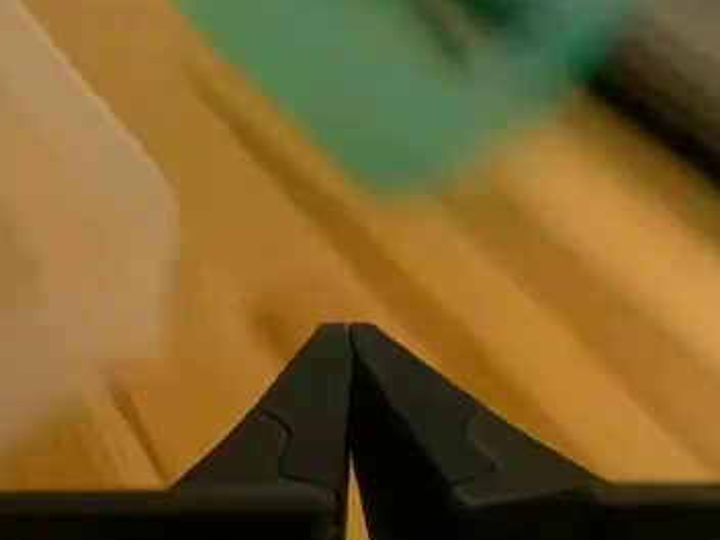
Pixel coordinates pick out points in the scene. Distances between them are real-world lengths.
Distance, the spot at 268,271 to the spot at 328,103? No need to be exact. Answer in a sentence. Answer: A string stretched from the spot at 268,271 to the spot at 328,103 would measure 9 cm.
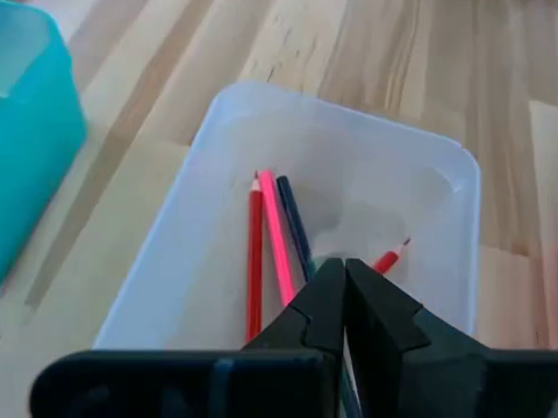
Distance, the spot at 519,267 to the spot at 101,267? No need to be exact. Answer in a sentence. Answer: A string stretched from the spot at 519,267 to the spot at 101,267 would measure 25 cm.
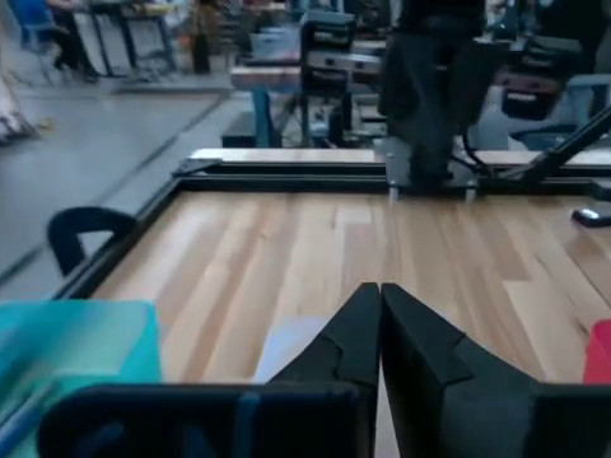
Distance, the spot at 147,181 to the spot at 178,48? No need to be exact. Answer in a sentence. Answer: A string stretched from the spot at 147,181 to the spot at 178,48 would measure 268 cm.
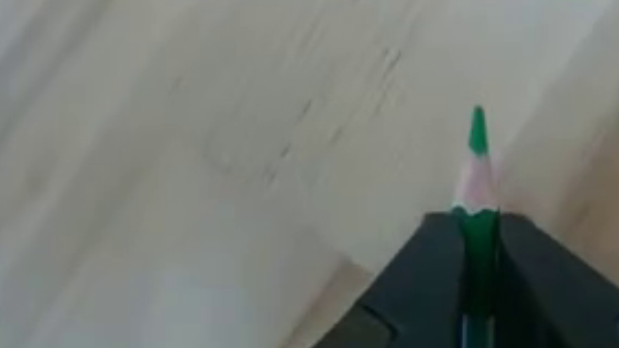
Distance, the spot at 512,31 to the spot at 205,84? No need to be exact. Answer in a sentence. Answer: A string stretched from the spot at 512,31 to the spot at 205,84 would measure 5 cm.
